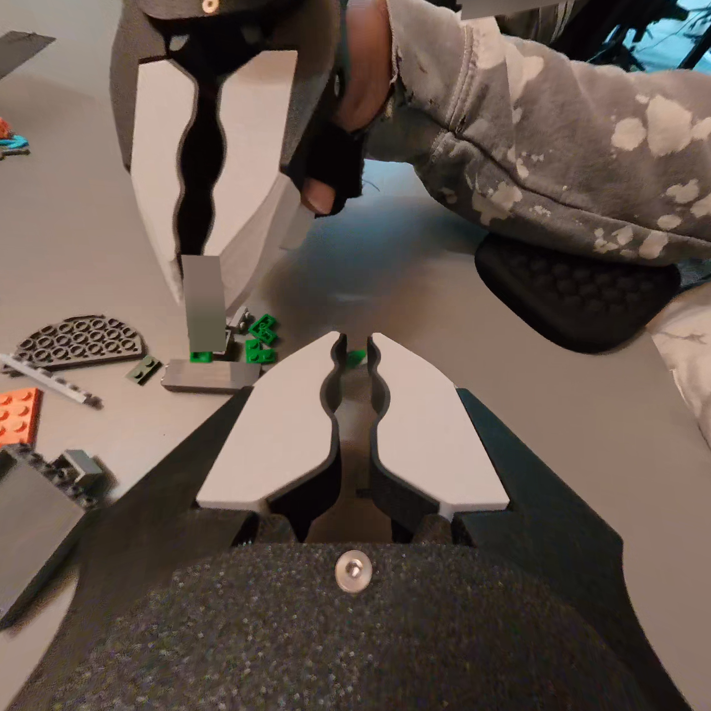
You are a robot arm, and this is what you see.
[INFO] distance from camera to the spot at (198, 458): 7.1 cm.
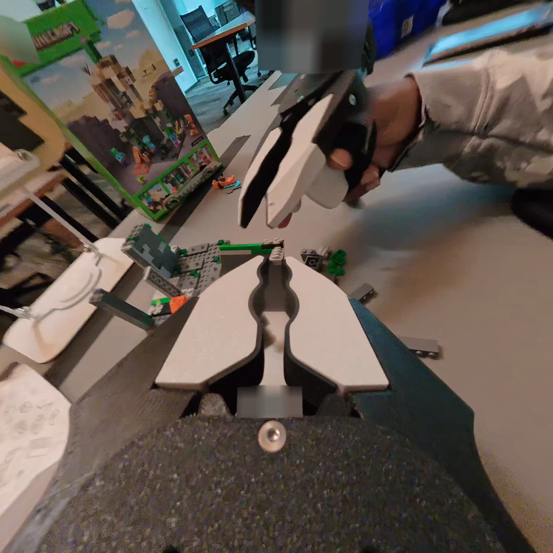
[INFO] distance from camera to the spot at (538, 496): 12.2 cm.
